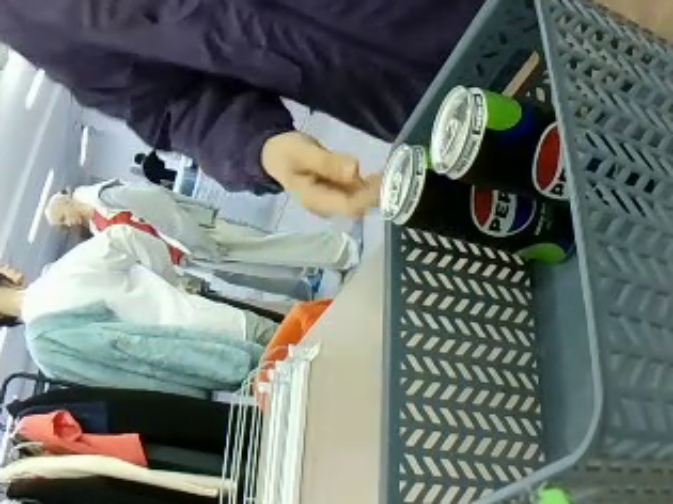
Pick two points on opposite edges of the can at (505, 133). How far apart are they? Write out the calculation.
Actual span ≈ 6.2 cm
Edges: (495, 186), (512, 98)
Span in pixels = √((512 - 495)² + (186 - 98)²) = 90 px
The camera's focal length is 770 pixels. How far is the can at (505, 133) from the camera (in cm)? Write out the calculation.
Depth = focal length × actual span / span in pixels = 770 × 6.2 / 90 = 53.0 cm
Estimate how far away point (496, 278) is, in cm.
57.1
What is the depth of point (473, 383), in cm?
52.5
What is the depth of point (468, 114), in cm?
51.3
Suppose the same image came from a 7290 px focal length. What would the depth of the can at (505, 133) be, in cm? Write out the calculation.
Depth = focal length × actual span / span in pixels = 7290 × 6.2 / 90 = 502.2 cm
